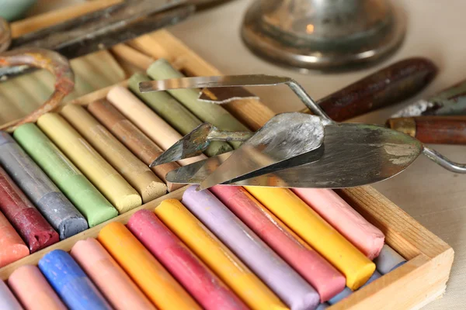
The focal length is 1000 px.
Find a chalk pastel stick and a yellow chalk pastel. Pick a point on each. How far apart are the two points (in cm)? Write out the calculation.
Chalk pastel stick: pixel (282, 241), depth ≈ 34.9 cm
Yellow chalk pastel: pixel (317, 233), depth ≈ 35.1 cm
Offset in the image plane ≈ 1.3 cm
Depth offset = 35.1 - 34.9 = 0.2 cm
Total distance = √(offset in the image plane² + depth offset²) = √(1.3² + 0.2²) = 1.3 cm
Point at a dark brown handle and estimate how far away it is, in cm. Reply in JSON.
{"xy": [380, 88], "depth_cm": 43.6}
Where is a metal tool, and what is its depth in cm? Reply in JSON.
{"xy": [325, 167], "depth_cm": 36.1}
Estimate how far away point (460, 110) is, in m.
0.433
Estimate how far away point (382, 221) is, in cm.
35.9
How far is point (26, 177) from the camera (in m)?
0.384
